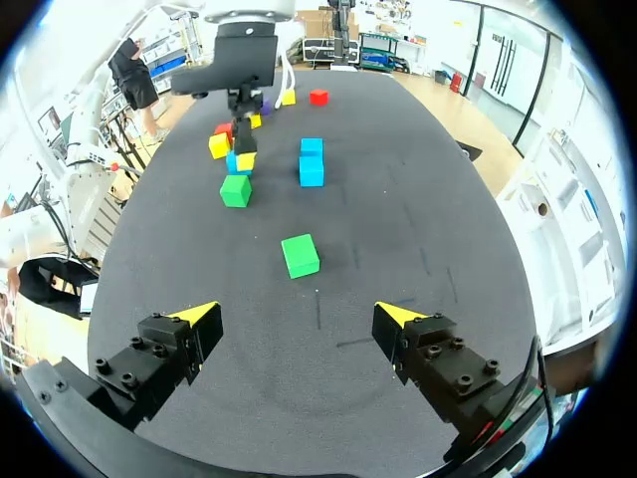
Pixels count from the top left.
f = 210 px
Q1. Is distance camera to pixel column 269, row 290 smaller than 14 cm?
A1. no

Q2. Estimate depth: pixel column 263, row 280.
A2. ~21.4 cm

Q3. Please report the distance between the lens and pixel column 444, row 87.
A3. ~280.9 cm

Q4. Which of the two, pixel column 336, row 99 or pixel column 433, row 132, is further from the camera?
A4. pixel column 336, row 99

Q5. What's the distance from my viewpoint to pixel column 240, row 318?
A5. ~19.2 cm

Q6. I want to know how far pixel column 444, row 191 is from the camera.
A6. ~27.3 cm

